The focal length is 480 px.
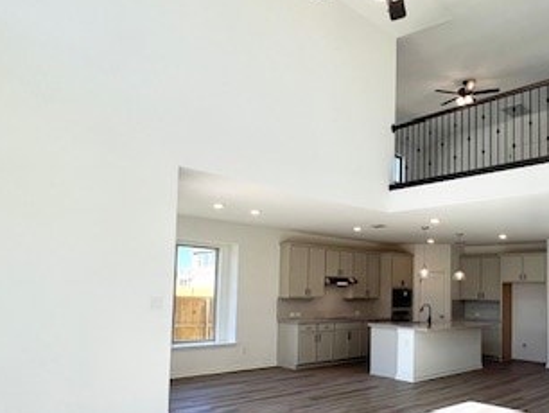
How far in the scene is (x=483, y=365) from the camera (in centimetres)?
879

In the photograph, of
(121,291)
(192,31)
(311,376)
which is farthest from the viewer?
(311,376)

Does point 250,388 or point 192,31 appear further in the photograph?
point 250,388

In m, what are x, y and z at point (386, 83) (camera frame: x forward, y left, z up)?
(6.94, -1.64, 1.70)

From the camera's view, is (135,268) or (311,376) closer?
(135,268)

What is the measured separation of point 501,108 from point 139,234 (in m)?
8.01

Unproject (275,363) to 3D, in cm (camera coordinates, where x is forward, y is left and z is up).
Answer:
(871, -5, -298)

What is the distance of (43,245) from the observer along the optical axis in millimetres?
3893

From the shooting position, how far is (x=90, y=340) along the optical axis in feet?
13.2

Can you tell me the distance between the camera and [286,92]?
18.6 ft

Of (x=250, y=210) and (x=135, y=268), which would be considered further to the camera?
(x=250, y=210)

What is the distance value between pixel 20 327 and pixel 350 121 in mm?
4392

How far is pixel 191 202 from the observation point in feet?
21.7

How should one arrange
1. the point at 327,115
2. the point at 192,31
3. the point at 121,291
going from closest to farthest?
1. the point at 121,291
2. the point at 192,31
3. the point at 327,115

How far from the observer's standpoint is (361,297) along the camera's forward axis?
9.93 m

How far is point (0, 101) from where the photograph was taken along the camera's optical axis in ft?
12.7

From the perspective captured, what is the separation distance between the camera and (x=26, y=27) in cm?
408

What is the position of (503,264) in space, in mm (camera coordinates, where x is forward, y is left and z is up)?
(9927, -5052, -1301)

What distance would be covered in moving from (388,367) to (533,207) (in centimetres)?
352

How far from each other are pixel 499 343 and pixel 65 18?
384 inches

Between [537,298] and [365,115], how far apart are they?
6.23 m

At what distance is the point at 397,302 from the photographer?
1038 cm

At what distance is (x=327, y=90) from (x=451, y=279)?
18.6 ft
